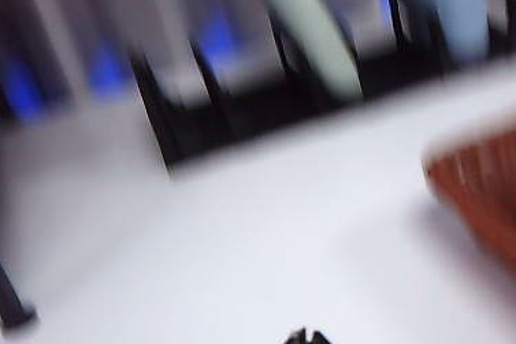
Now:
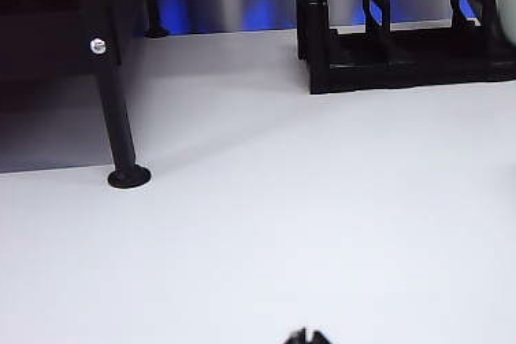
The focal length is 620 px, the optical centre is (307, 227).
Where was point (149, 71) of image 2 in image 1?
[13, 176]
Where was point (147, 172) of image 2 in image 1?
[32, 311]
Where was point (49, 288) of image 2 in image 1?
out of view
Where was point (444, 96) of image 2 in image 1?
[285, 155]
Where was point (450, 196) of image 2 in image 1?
[297, 275]
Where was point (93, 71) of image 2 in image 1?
out of view
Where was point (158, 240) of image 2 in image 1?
out of view
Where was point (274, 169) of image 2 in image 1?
[146, 275]
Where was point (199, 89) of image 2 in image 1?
[63, 188]
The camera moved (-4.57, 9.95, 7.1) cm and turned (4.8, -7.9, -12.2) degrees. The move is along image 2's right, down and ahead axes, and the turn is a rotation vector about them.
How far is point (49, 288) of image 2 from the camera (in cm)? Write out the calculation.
In image 1: out of view, so can't triangulate
Depth by eye ≈ 32.2 cm
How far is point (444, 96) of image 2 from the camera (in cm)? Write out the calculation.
In image 1: (285, 155)
Lens distortion: small
With the camera's turn undone = (285, 155) rotated by (-4.8, 7.9, 12.2) degrees = (380, 213)
Shift in y = 213 - 96 = 117 px
Pixels from centre = 213 - 227 = -14 px
Depth = (focal length × move down - pixels from centre × move ahead) / shift = (620 × 9.95 - (-14) × 7.1) / 117 = (6169 - (-99.4)) / 117 = 6268.4 / 117 = 53.6 cm
